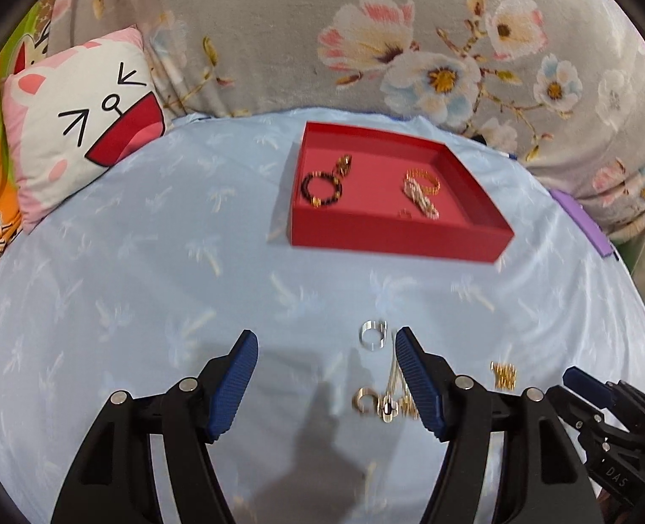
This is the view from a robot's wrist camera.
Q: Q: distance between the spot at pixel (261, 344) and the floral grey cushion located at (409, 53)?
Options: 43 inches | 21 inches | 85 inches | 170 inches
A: 21 inches
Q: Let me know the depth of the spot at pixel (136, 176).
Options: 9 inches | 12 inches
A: 12 inches
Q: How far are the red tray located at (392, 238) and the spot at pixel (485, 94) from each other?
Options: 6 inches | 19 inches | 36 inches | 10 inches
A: 19 inches
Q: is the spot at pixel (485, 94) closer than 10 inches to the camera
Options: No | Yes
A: No
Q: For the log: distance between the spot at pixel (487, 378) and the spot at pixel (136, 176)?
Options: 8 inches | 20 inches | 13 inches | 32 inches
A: 20 inches
